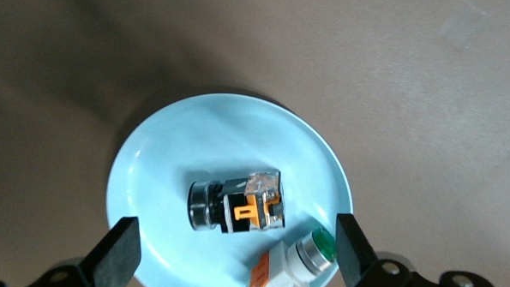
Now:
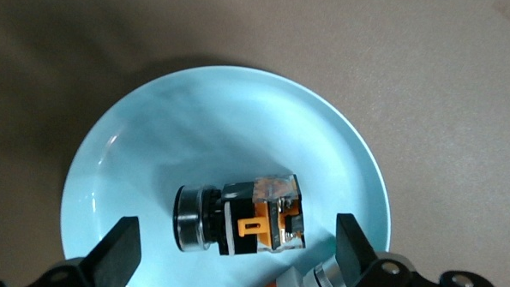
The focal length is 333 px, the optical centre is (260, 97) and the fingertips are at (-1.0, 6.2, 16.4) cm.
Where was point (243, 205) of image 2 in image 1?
[238, 197]
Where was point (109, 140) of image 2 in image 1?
[138, 149]
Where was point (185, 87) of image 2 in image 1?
[194, 108]
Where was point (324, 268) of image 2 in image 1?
[303, 242]
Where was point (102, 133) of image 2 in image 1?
[132, 144]
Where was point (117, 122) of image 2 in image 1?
[143, 136]
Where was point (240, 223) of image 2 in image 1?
[236, 210]
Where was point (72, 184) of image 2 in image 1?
[113, 184]
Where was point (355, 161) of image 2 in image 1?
[326, 160]
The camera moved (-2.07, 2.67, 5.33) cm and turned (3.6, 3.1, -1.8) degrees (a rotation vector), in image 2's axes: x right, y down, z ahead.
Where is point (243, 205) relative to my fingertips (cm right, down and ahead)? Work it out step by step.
In image 1: (238, 197)
Lens distortion: small
Corrected for the turn = (238, 197) rotated by (-3.6, -3.1, 1.8) degrees = (216, 220)
Disparity in x = 216 − 243 = -27 px
Pixels from centre = 216 − 260 = -44 px
Depth = (focal length × move right − pixels from centre × move ahead) ÷ disparity = (333 × (-2.07) − (-44) × 5.33) ÷ (-27) = (-689.31 − (-234.52)) ÷ (-27) = -454.79 ÷ (-27) = 16.8 cm
Right of the camera = (x − centre x) × depth ÷ focal length = (243 − 260) × 16.8 ÷ 333 = -0.9 cm
Down from the camera = (y − centre y) × depth ÷ focal length = (205 − 97) × 16.8 ÷ 333 = 5.4 cm
From the fingertips = (right, down, depth) − fingertips = (-0.9, 5.4, 16.8) − (-1.0, 6.2, 16.4) = (0.1, -0.8, 0.4) cm
Would the fingertips close on that exact spot? yes
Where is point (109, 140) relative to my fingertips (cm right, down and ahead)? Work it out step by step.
In image 1: (138, 149)
Lens distortion: small
Corrected for the turn = (138, 149) rotated by (-3.6, -3.1, 1.8) degrees = (114, 168)
Disparity in y = 168 − 140 = 28 px
Pixels from centre = 168 − 97 = 71 px
Depth = (focal length × move down − pixels from centre × move ahead) ÷ disparity = (333 × 2.67 − 71 × 5.33) ÷ 28 = (889.11 − 378.43) ÷ 28 = 510.68 ÷ 28 = 18.2 cm
Right of the camera = (x − centre x) × depth ÷ focal length = (109 − 260) × 18.2 ÷ 333 = -8.3 cm
Down from the camera = (y − centre y) × depth ÷ focal length = (140 − 97) × 18.2 ÷ 333 = 2.4 cm
From the fingertips = (right, down, depth) − fingertips = (-8.3, 2.4, 18.2) − (-1.0, 6.2, 16.4) = (-7.3, -3.8, 1.8) cm
Would the fingertips close on that exact spot? no
